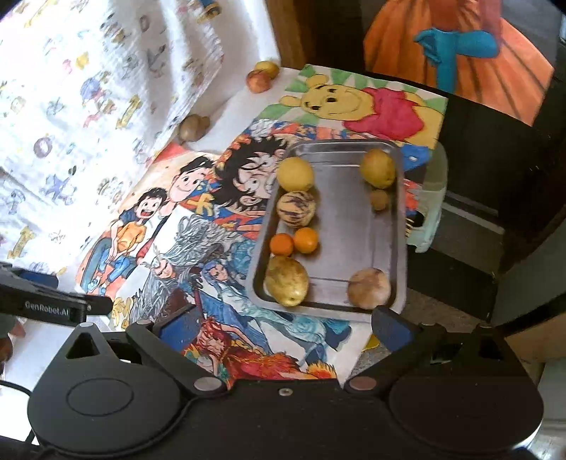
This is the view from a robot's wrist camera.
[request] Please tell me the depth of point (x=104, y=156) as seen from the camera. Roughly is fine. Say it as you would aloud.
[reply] thirty-seven centimetres
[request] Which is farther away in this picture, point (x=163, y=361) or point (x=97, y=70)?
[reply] point (x=97, y=70)
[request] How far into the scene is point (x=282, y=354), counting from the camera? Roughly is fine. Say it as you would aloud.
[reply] thirty centimetres
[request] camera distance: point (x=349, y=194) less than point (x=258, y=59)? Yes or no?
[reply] yes
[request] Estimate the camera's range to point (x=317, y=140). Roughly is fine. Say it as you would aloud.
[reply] forty-four centimetres
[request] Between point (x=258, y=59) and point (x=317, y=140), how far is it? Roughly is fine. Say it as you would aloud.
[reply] forty centimetres
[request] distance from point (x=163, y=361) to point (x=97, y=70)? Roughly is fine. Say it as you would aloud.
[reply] forty-six centimetres
